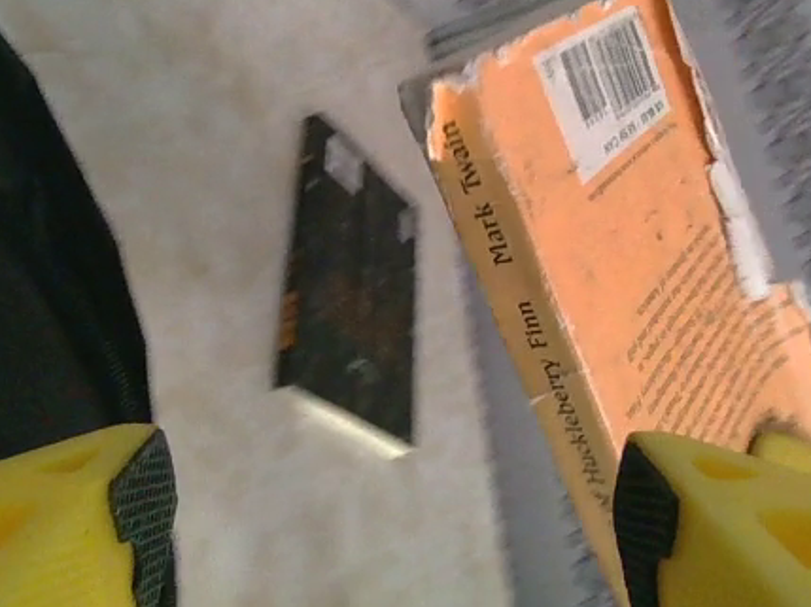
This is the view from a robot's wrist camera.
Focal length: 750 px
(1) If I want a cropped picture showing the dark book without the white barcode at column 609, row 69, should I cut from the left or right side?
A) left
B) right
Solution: B) right
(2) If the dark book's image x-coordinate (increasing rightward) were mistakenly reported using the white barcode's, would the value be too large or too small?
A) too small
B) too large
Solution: B) too large
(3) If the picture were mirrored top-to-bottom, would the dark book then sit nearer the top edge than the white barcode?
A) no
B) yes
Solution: B) yes
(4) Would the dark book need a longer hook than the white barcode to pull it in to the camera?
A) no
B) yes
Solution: B) yes
